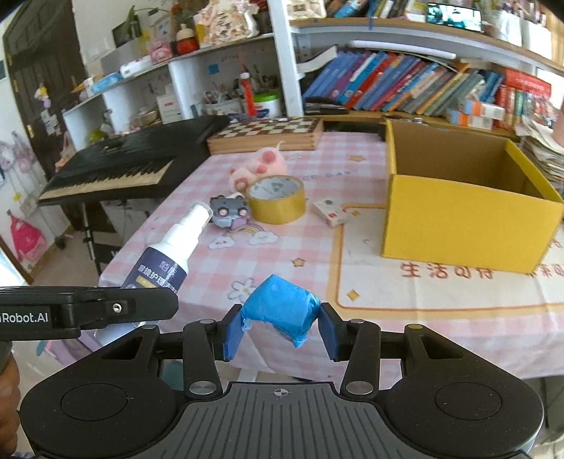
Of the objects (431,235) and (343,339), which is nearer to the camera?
(343,339)

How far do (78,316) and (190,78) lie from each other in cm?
100.3

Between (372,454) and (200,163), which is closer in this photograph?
(372,454)

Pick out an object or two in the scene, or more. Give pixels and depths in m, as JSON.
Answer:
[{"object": "small white box", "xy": [331, 211], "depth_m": 0.382}, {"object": "open yellow cardboard box", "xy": [460, 220], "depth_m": 0.247}, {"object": "printed mat", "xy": [442, 284], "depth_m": 0.269}, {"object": "chessboard box", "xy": [267, 135], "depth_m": 0.613}, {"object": "black keyboard", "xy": [120, 166], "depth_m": 0.739}, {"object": "grey cat toy", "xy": [229, 213], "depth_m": 0.379}]

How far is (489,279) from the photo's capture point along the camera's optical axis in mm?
257

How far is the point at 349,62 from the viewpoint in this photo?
63.9 cm

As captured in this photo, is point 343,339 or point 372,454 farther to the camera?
point 343,339

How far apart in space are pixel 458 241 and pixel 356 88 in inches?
23.38

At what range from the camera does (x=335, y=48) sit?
58.9 cm

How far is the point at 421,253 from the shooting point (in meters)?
0.29

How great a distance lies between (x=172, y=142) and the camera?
0.72 m

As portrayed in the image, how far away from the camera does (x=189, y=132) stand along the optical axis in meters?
0.73

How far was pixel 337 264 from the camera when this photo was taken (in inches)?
12.68

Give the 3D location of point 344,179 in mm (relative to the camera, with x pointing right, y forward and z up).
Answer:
(116, 483, 93)

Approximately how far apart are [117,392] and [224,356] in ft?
0.17

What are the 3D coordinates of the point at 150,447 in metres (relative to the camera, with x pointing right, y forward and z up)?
(-0.023, 0.031, -0.038)

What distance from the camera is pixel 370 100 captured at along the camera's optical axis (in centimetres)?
69.1

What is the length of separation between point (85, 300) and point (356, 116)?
74.7 cm
